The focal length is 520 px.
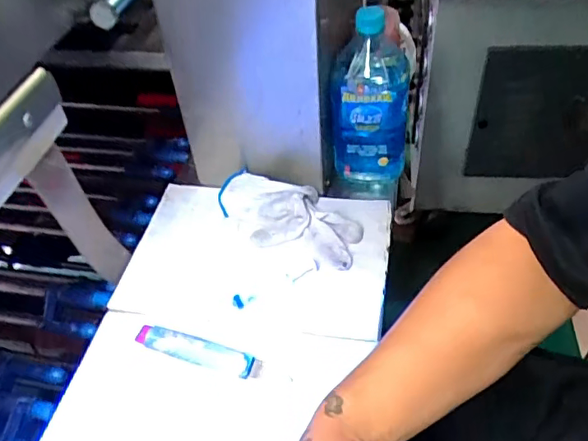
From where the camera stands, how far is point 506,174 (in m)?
1.389

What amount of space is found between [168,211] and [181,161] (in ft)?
0.604

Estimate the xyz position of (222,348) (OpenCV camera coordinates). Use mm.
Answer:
(-71, 128, 523)

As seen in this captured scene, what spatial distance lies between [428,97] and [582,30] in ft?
1.184

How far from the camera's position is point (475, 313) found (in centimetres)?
38.1

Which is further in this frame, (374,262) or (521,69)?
(521,69)

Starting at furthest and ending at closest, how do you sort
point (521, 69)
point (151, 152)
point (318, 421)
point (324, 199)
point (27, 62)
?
point (521, 69) → point (151, 152) → point (324, 199) → point (27, 62) → point (318, 421)

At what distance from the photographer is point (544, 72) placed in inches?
43.69

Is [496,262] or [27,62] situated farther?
[27,62]

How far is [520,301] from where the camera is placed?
0.373m

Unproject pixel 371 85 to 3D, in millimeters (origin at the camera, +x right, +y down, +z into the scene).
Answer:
(85, -149, 576)

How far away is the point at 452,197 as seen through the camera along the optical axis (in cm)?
147.0

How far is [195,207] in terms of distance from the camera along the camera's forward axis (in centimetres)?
66.6

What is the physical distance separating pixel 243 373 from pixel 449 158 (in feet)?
3.829

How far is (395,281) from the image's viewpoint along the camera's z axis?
1345 mm

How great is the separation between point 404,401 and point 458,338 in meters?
0.060

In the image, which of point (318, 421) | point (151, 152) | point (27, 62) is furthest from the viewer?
point (151, 152)

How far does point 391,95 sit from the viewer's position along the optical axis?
1.930 feet

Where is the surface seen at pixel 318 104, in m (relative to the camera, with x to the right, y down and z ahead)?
(0.027, -0.129, 0.582)

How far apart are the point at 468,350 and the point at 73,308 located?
466 mm

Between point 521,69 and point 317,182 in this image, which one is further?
point 521,69

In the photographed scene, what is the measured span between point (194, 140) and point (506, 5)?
641 millimetres

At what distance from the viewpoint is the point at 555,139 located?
4.205 ft
